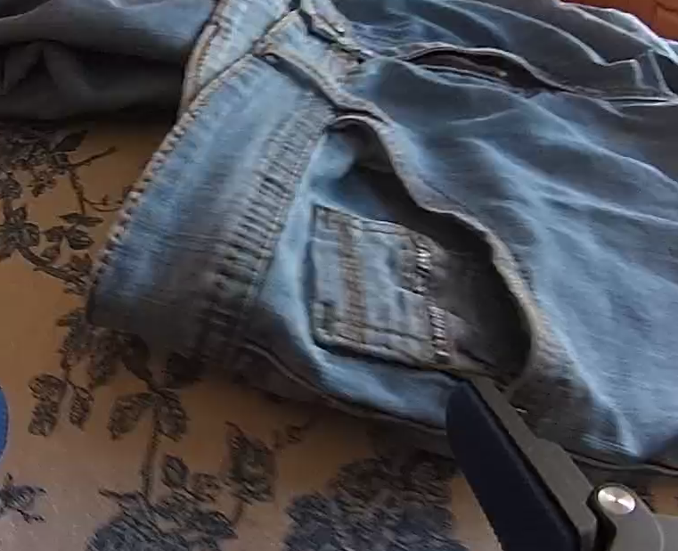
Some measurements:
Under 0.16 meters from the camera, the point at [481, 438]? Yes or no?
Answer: yes
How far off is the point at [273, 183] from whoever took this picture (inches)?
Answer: Roughly 5.9 inches.
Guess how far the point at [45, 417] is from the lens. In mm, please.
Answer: 123 millimeters, roughly.
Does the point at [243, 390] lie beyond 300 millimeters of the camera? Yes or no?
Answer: no
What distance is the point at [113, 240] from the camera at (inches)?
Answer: The depth is 4.7 inches.
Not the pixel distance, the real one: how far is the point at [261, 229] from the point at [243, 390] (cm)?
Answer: 4.3 centimeters
